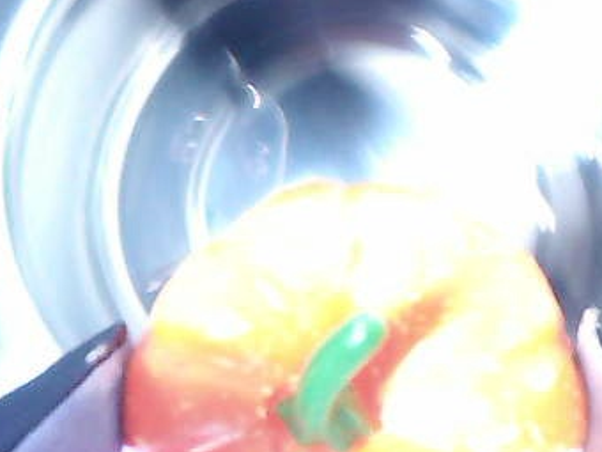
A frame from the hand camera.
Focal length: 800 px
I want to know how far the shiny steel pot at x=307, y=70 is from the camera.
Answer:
approximately 0.316 meters
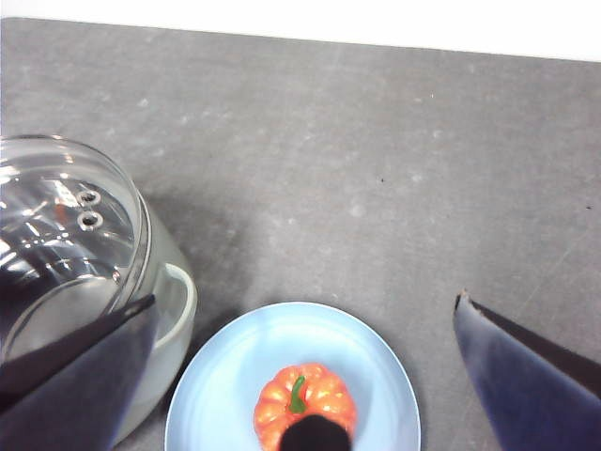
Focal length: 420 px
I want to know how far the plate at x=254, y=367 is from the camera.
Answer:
approximately 0.381 meters
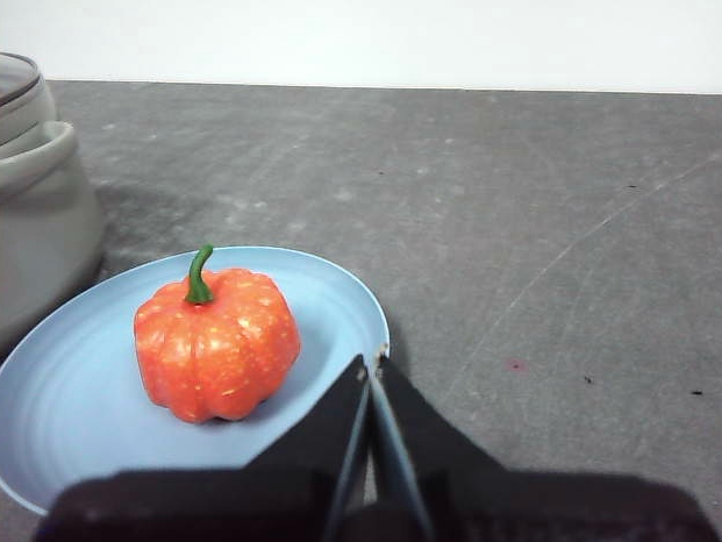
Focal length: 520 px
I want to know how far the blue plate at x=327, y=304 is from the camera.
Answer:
approximately 0.331 meters
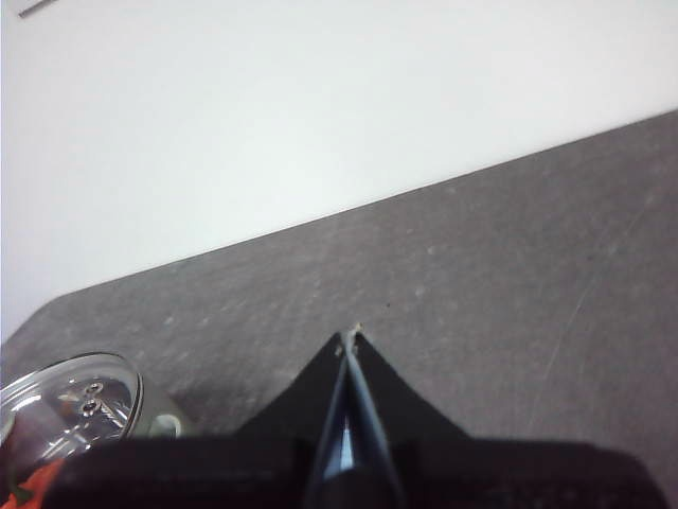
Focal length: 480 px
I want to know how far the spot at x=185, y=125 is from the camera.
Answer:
approximately 0.797 meters
